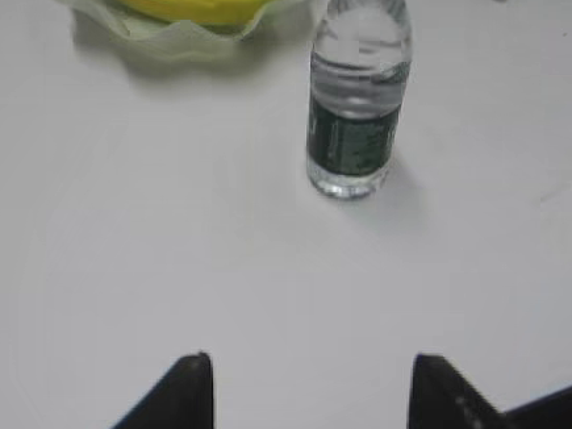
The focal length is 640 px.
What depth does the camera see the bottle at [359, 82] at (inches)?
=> The z-distance from the camera to the bottle at [359, 82] is 14.4 inches.
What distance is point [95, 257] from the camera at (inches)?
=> The distance between the lens and point [95, 257] is 16.4 inches.
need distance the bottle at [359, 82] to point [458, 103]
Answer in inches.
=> The 3D distance between the bottle at [359, 82] and point [458, 103] comes to 6.6 inches.
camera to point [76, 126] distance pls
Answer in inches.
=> The distance from the camera to point [76, 126] is 19.1 inches.
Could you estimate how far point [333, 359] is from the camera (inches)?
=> Looking through the camera, point [333, 359] is about 14.8 inches away.
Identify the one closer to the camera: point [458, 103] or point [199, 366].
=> Checking point [458, 103] against point [199, 366], the one with less depth is point [199, 366].
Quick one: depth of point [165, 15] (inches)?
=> The range from the camera to point [165, 15] is 21.0 inches.
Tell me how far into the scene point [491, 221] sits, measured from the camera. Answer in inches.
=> Looking through the camera, point [491, 221] is about 17.3 inches away.
